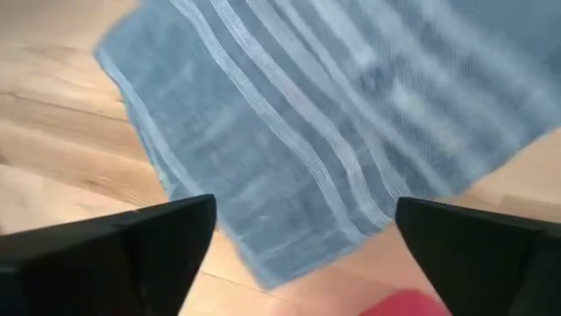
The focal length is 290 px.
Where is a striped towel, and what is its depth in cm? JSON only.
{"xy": [318, 108], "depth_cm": 20.2}
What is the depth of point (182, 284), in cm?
8.0
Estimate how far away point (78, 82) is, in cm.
25.3
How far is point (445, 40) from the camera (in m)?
0.174
